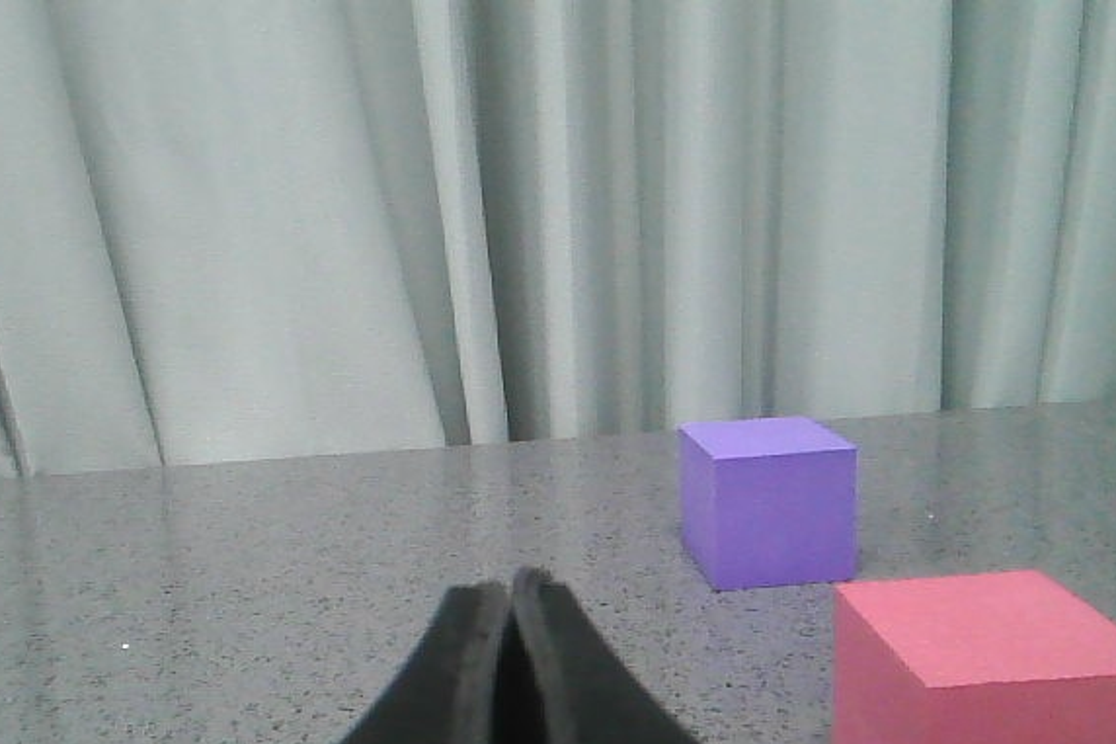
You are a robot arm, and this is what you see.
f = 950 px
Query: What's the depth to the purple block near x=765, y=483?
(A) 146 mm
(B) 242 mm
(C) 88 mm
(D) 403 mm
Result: D
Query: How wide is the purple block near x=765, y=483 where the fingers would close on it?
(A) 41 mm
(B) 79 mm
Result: B
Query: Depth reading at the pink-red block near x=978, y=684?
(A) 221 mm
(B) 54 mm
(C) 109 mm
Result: A
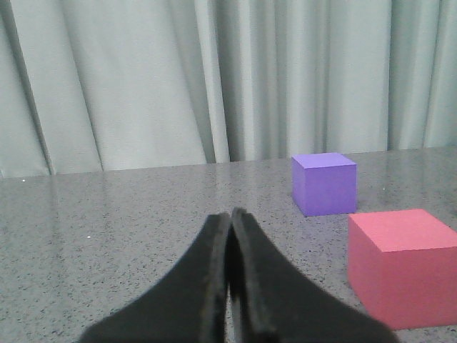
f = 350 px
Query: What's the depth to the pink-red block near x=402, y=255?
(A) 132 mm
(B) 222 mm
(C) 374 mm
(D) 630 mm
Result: B
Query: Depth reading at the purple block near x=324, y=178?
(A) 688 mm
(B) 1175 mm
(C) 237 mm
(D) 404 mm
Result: D
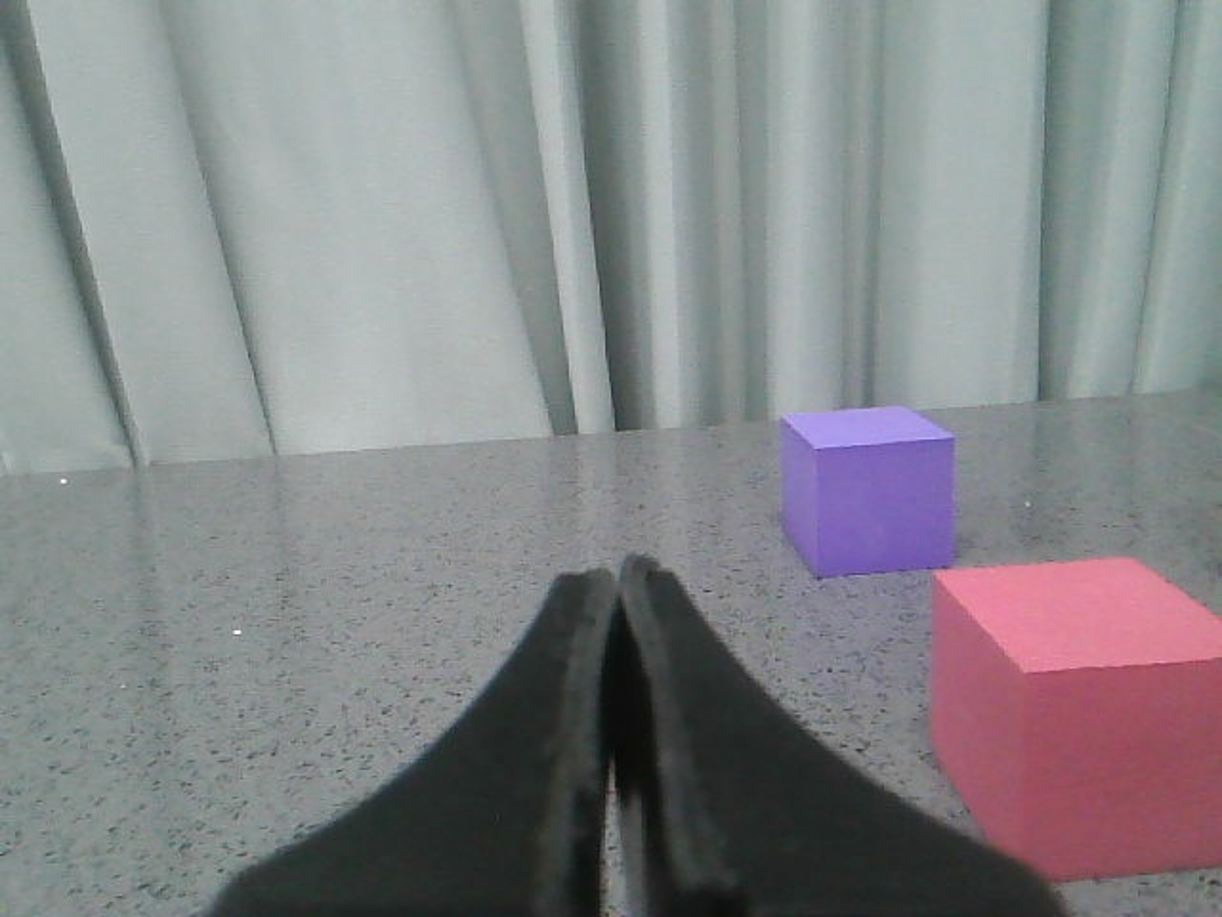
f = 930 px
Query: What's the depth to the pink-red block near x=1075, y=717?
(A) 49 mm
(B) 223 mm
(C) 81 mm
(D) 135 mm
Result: B
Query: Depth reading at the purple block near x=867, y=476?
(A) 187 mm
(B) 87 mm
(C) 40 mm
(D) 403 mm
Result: D
